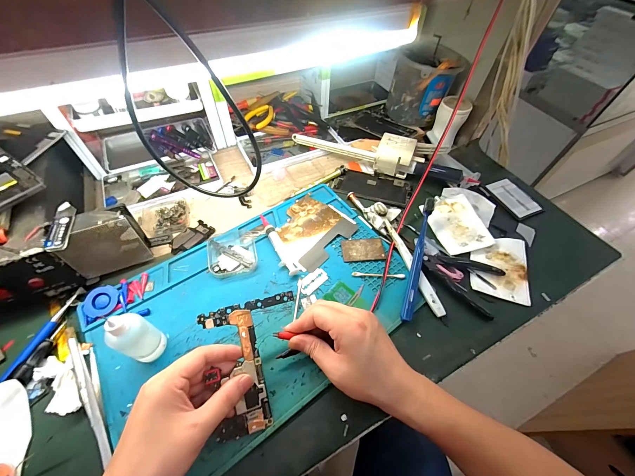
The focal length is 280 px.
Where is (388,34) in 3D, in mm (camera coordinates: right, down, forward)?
(78, -224, 305)

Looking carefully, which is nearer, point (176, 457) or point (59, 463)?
point (176, 457)

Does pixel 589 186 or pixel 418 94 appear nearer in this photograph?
pixel 418 94

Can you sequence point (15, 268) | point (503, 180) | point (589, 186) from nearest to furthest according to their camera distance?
point (15, 268) → point (503, 180) → point (589, 186)

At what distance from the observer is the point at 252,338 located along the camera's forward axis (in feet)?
0.95

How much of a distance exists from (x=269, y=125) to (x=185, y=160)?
17.0 centimetres

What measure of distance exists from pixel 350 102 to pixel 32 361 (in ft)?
2.19

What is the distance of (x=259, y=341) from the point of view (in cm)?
32.2

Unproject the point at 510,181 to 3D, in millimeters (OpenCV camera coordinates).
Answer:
(350, -103, 503)

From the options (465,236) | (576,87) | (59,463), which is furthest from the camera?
(576,87)

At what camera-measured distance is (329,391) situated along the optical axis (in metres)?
0.29

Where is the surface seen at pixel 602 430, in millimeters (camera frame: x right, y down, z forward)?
(772, 522, 750)

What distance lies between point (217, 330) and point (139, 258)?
151 millimetres

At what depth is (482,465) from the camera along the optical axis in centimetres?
24.6

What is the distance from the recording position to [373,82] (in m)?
0.69

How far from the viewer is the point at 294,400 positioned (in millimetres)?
289

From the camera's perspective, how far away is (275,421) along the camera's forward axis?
27.6cm

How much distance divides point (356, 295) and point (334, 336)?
4.12 inches

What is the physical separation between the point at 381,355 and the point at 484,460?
0.12m

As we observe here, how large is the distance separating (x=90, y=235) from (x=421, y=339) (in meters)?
0.40

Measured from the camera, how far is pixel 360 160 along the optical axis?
0.53 meters

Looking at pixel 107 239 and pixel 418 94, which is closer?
pixel 107 239

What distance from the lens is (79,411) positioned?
274 mm
